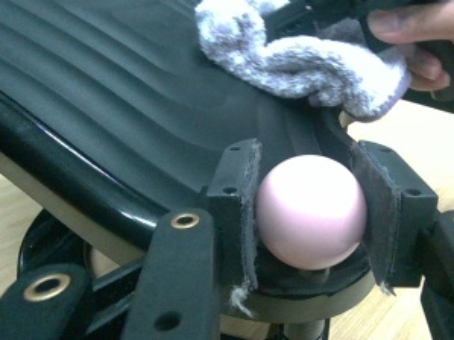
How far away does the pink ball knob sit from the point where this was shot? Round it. It's 0.09 metres away.
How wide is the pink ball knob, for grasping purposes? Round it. 0.03 metres or so.
